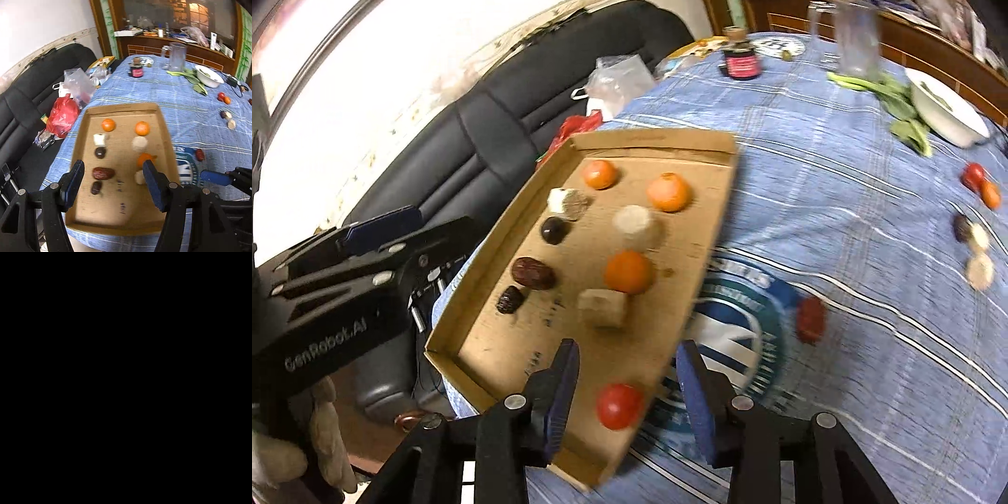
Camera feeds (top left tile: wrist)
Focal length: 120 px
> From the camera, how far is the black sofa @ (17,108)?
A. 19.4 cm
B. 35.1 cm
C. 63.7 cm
C. 63.7 cm
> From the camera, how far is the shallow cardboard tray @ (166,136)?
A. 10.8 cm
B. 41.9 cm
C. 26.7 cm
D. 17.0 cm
C. 26.7 cm
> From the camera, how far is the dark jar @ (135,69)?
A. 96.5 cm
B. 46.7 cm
B. 46.7 cm
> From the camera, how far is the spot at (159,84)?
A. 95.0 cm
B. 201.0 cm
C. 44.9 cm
C. 44.9 cm
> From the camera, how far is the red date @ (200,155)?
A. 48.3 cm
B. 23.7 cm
B. 23.7 cm
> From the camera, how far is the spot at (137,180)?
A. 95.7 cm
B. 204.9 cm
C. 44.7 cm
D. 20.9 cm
D. 20.9 cm
